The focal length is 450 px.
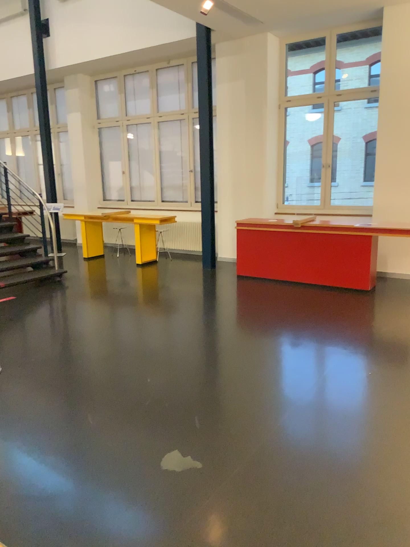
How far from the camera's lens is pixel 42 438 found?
110 inches

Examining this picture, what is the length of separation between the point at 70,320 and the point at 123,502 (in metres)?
3.02

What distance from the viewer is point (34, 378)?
11.9 feet

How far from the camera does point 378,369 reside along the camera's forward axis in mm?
3621

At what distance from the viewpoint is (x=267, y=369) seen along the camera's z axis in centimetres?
369

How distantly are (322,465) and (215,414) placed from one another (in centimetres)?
80

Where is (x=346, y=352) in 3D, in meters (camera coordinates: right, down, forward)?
(1.25, 0.75, 3.99)

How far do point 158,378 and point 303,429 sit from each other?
4.11 ft

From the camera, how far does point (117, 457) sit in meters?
2.58

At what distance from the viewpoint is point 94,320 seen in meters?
5.00

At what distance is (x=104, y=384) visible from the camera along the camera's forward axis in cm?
349

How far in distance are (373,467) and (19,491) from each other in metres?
1.86

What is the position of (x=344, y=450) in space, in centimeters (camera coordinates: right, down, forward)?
(80, 105, 259)

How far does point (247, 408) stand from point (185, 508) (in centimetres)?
102

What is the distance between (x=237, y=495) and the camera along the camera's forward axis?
225cm

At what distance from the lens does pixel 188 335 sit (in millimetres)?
4496

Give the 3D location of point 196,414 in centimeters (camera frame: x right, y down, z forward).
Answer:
(-5, 98, 303)
